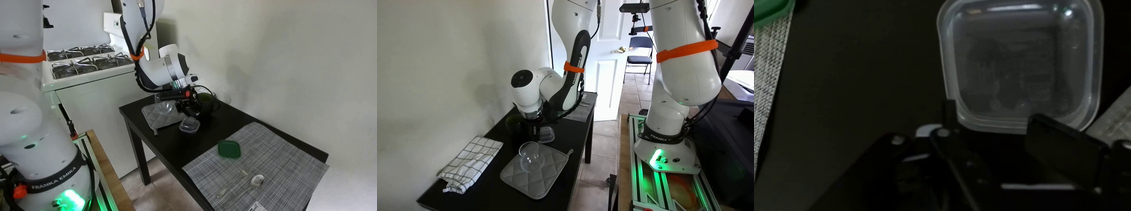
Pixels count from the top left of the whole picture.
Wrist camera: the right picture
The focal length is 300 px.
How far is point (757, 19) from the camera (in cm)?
24.1
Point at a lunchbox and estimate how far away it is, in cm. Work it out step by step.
Position in the image: (1020, 55)
Edge pixels: (942, 62), (1103, 50)
Size in pixels = √((1103 − 942)² + (62 − 50)²) = 161 px
Physical size ≈ 9.5 cm
Distance from the camera = focal length × physical size / size in pixels = 300 × 9.5 / 161 = 17.7 cm
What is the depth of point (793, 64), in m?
0.251
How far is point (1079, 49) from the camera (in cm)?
16.9
